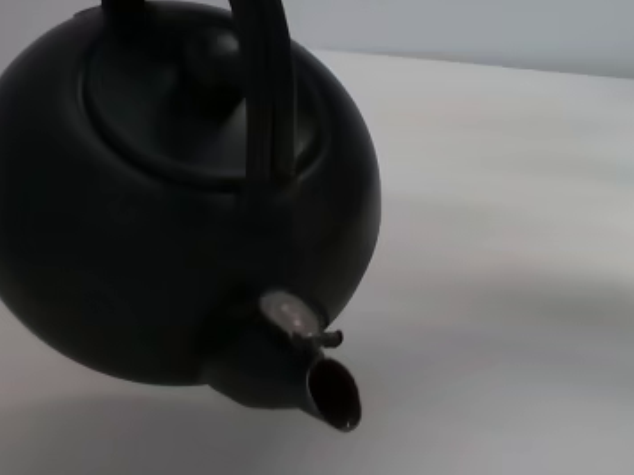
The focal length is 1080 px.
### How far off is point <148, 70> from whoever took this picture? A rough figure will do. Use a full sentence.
Measured from the camera, point <148, 70> is 12 inches away.

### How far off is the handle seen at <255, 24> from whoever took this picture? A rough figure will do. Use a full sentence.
Measured from the camera, the handle seen at <255, 24> is 11 inches away.

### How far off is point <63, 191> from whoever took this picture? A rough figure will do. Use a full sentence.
Measured from the camera, point <63, 191> is 12 inches away.

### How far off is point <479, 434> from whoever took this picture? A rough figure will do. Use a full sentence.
Measured from the camera, point <479, 434> is 15 inches away.

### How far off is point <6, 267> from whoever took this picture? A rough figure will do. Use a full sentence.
Measured from the camera, point <6, 267> is 12 inches away.

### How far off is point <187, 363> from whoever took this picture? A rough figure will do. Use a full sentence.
Measured from the camera, point <187, 363> is 12 inches away.

